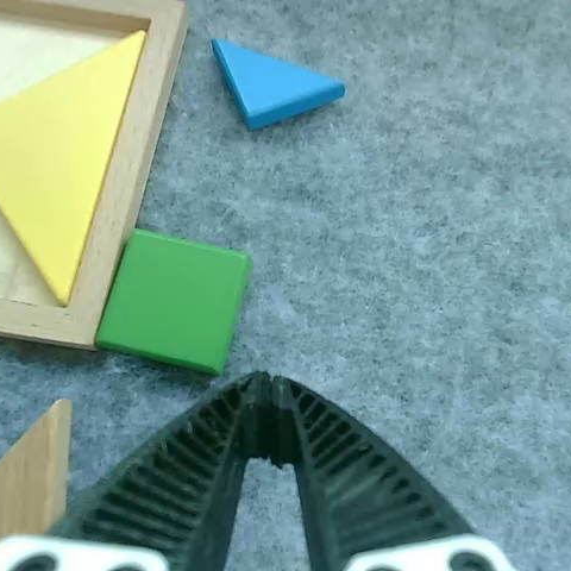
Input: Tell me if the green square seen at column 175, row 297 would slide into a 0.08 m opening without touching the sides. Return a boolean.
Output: True
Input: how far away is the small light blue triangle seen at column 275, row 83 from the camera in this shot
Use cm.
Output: ~17.5 cm.
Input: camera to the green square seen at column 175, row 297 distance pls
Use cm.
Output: ~15.1 cm.
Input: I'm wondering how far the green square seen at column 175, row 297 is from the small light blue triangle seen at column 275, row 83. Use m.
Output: ~0.078 m.
